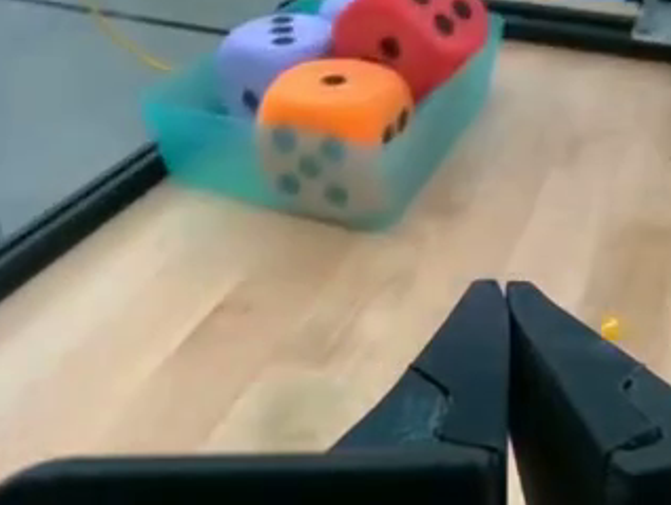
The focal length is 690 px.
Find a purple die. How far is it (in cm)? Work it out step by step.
Position in the image: (279, 41)
Endpoints: (219, 93), (310, 15)
Size in pixels = sqrt((310 - 219)^2 + (93 - 15)^2) = 120 px
Real size: about 9.0 cm
Depth = focal length * real size / size in pixels = 690 * 9.0 / 120 = 51.8 cm
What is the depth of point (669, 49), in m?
0.657
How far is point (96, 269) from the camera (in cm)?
39.7
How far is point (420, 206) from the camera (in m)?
0.459
